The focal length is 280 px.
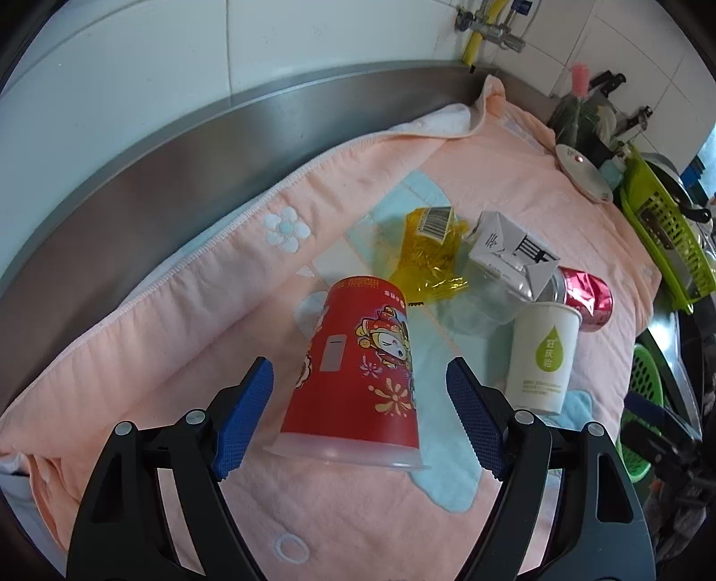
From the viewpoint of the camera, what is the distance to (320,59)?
0.640 feet

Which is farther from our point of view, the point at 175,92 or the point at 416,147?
the point at 416,147

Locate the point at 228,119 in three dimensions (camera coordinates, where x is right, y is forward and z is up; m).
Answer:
(-0.097, 0.160, 0.126)

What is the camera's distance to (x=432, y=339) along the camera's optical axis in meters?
0.222

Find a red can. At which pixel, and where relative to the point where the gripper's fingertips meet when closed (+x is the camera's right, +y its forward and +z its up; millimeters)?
(586,297), offset (220, 71, 26)

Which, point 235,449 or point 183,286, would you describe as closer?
point 235,449

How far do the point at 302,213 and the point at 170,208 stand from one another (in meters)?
0.115

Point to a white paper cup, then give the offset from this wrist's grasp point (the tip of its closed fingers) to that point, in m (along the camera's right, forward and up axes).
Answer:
(544, 358), offset (0.139, 0.040, -0.017)

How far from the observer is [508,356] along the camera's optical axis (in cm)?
22.6

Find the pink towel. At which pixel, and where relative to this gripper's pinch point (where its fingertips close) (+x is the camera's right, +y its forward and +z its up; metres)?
[157, 322], offset (-0.153, 0.036, 0.010)

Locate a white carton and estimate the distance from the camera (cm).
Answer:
(510, 250), 17.6 cm

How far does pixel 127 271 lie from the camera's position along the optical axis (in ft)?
0.542

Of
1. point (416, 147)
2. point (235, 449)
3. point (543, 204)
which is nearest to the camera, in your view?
point (235, 449)

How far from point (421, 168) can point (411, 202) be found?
0.241 ft

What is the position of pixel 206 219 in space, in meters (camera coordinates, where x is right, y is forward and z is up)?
(-0.134, 0.209, 0.061)

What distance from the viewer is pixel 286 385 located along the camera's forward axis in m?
0.185

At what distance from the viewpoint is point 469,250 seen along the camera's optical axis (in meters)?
0.198

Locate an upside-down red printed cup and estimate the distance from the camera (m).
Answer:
(358, 367), 0.131 m

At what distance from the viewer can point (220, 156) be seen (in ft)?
0.583

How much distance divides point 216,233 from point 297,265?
0.077m

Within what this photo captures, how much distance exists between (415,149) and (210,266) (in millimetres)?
276

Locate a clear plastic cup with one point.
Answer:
(483, 300)

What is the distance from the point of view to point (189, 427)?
0.064 metres
